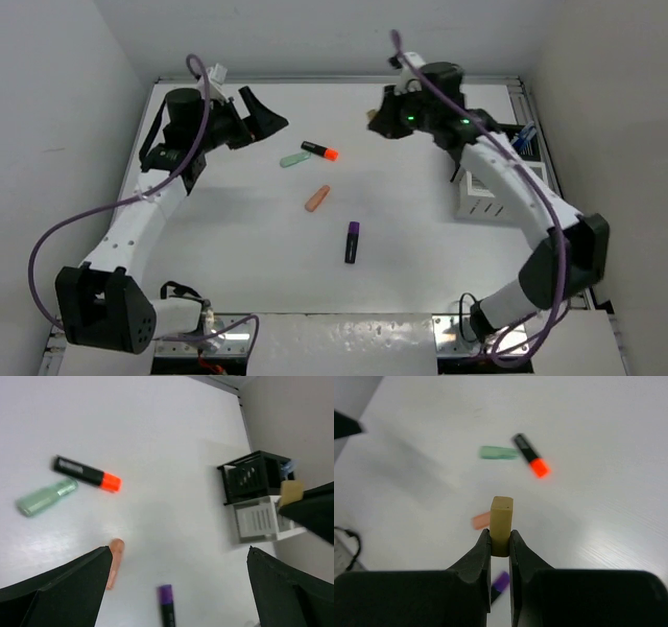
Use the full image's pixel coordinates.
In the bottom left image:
### Give an estimate of the overall length of the black organiser at (x=252, y=477). In millimeters, please. Roughly is fine.
Roughly 163 mm.

### Quick one: is the black organiser at (x=252, y=477) under 40 mm wide? Yes or no?
No.

